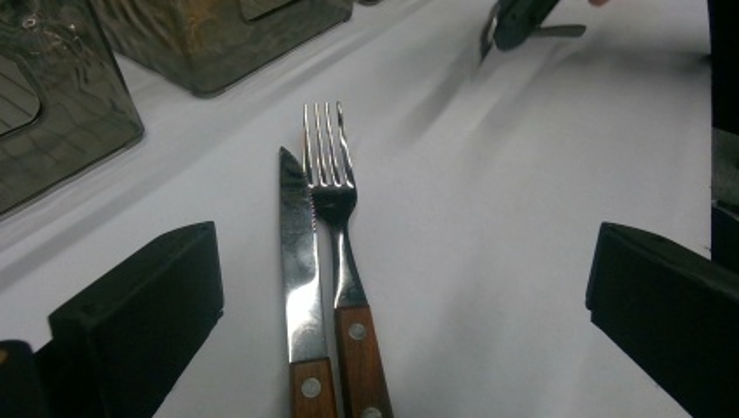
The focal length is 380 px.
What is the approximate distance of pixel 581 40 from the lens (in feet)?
1.045

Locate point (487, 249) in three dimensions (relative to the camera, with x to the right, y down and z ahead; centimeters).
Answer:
(5.3, 1.9, 17.1)

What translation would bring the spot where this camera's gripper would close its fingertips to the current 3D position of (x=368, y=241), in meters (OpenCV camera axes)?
(-0.010, 0.007, 0.053)

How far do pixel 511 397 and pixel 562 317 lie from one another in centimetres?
4.2

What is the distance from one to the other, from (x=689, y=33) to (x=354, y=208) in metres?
0.386

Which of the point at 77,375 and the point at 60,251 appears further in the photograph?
the point at 60,251

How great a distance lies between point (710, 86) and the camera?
0.958 ft

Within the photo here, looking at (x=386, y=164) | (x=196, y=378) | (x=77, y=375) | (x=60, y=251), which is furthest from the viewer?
(x=386, y=164)

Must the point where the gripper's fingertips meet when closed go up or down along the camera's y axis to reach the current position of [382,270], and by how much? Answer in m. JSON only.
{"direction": "down", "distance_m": 0.018}

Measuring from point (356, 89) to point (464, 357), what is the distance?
0.169 metres

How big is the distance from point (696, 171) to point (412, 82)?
17.9cm

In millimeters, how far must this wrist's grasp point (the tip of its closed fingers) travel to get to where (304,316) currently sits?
51

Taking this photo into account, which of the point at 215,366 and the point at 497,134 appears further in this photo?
the point at 497,134

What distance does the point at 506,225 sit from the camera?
0.181 m

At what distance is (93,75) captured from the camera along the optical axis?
15.4 cm

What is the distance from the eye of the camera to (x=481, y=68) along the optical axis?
27.2cm

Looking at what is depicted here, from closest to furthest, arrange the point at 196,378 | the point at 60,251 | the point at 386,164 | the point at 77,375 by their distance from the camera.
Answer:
the point at 77,375 < the point at 196,378 < the point at 60,251 < the point at 386,164

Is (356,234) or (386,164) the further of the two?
(386,164)

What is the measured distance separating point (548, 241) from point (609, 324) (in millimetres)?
109

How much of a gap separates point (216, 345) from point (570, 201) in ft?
0.586

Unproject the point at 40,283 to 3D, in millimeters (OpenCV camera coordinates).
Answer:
(-121, 27, 138)

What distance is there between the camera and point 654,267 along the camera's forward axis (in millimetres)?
64

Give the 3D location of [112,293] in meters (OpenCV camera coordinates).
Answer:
(-0.043, 0.014, 0.062)

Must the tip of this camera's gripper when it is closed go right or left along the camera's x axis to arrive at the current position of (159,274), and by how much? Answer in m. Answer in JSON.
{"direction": "left", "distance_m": 0.048}

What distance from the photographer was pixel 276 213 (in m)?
0.170

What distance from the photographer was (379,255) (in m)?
0.163

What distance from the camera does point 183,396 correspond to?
12.0cm
